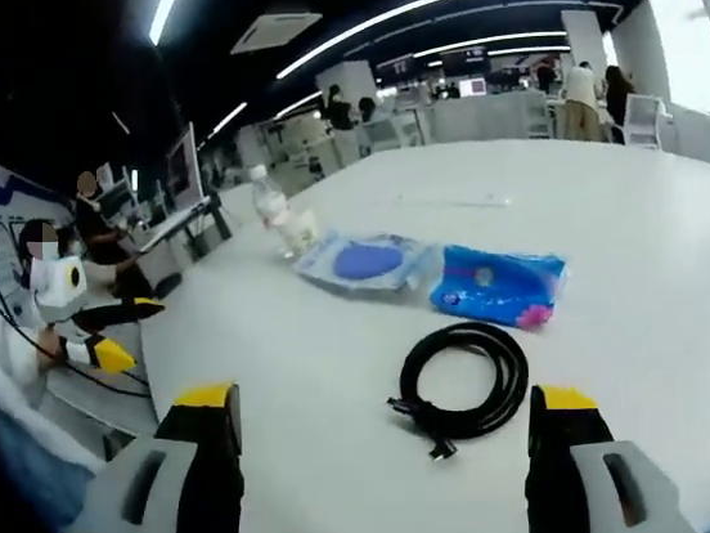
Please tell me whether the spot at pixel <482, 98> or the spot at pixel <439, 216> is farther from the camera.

The spot at pixel <482, 98>

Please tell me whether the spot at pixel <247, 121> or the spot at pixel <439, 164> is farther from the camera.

The spot at pixel <247, 121>

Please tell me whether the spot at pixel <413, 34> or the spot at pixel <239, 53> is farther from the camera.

The spot at pixel <413, 34>

